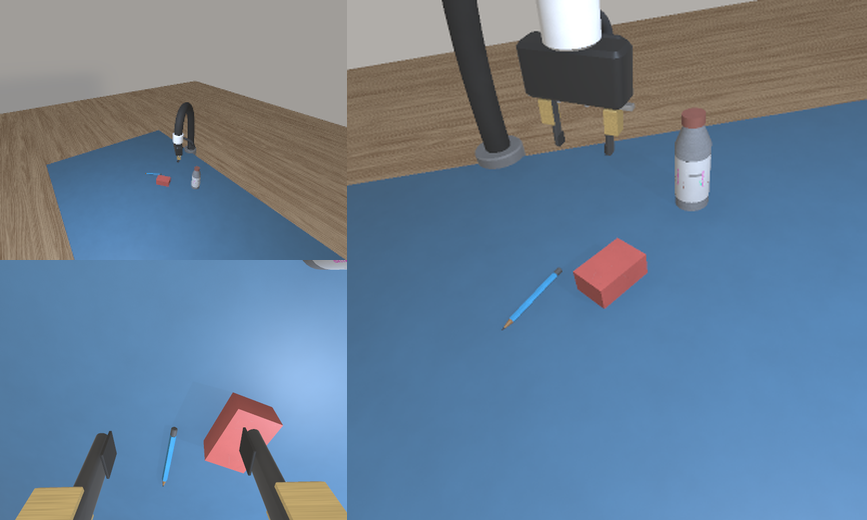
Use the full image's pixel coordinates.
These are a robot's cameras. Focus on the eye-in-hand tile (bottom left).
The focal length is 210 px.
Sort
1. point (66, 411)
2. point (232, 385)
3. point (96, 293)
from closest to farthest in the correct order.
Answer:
point (96, 293), point (232, 385), point (66, 411)

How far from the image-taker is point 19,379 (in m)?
0.243

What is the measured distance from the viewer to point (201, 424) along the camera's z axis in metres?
0.255

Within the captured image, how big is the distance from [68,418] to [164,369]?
14.0 cm

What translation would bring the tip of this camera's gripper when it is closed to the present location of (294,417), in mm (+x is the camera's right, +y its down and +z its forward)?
(134, 7, 138)

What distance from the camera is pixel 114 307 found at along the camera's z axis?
19.7 centimetres

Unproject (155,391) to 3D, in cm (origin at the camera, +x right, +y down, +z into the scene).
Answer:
(-2.0, 0.2, 23.7)

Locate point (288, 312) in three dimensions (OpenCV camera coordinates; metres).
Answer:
(0.101, -0.068, 0.187)

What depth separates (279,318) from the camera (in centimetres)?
19.0

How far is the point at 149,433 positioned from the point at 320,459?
21.6 cm

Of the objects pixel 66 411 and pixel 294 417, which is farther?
pixel 66 411

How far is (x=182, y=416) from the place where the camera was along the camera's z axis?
251 millimetres

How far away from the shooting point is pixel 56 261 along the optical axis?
0.597ft

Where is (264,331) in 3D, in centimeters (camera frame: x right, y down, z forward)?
(8.4, -5.4, 19.7)

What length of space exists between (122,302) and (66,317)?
0.190ft

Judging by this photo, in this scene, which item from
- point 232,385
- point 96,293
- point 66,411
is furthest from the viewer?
point 66,411

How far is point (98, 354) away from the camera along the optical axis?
22.0cm

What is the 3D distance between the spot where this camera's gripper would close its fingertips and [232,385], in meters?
0.142

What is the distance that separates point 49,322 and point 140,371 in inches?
3.92

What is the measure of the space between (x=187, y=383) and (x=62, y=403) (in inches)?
6.00

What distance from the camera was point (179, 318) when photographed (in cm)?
19.7

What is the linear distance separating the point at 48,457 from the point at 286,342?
13.15 inches

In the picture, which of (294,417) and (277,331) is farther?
(294,417)

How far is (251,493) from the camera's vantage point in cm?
30.8

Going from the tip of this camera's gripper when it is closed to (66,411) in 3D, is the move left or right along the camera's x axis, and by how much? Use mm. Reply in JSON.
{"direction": "left", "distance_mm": 132}
